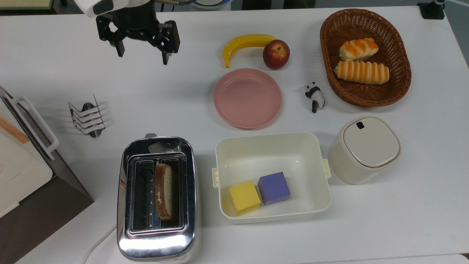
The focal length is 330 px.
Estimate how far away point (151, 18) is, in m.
0.571
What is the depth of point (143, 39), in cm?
62.2
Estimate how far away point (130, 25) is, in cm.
55.8
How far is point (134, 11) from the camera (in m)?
0.534
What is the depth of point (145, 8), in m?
0.542
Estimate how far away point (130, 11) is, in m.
0.532
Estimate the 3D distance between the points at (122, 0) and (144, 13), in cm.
5.1
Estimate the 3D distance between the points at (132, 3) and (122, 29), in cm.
10.7
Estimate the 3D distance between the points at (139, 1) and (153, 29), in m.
0.082
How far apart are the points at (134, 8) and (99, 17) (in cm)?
9.9
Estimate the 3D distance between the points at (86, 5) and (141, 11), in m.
0.090
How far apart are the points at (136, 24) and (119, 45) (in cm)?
11.3
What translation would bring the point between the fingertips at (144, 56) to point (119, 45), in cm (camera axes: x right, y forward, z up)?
-4.1, -3.2, 1.5
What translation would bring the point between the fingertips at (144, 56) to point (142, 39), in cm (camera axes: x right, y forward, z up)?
1.5, -6.3, 1.8
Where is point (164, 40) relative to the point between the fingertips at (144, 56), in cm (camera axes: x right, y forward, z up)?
5.1, -4.1, 2.2
